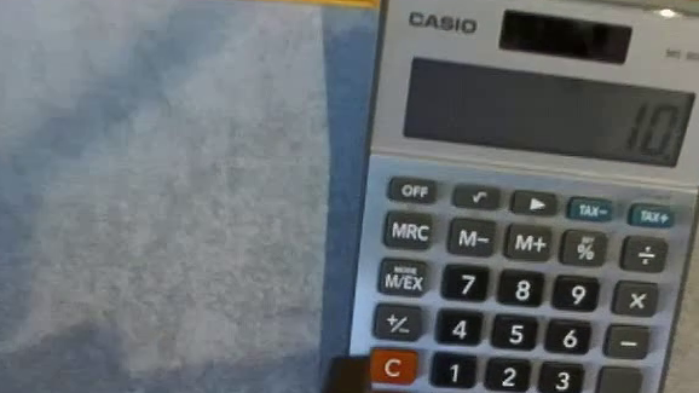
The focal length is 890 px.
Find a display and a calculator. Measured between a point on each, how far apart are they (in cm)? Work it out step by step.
Display: at (478, 104), depth ~ 25.0 cm
Calculator: at (553, 80), depth ~ 24.8 cm
Gap across the image ~ 2.2 cm
Depth gap = 25.0 - 24.8 = 0.2 cm
Straight-line distance = sqrt(gap across the image**2 + depth gap**2) = sqrt(2.2**2 + 0.2**2) = 2.2 cm
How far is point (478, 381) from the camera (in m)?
0.28
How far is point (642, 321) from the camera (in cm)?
27.7
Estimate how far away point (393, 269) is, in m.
0.26
